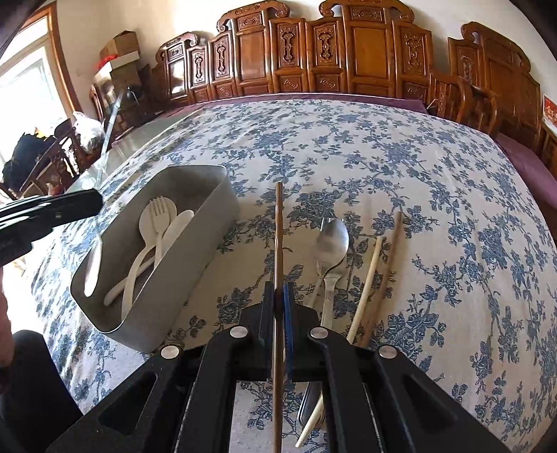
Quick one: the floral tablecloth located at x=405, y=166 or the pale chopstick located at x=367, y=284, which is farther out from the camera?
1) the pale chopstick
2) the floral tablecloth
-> 2)
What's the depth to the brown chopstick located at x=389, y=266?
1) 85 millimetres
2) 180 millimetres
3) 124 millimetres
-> 2)
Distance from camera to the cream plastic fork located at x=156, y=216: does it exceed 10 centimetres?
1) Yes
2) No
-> 1)
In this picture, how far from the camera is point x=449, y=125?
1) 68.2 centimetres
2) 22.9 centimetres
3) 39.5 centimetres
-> 3)
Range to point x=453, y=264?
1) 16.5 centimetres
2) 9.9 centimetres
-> 1)
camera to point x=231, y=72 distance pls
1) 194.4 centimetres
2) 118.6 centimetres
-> 2)
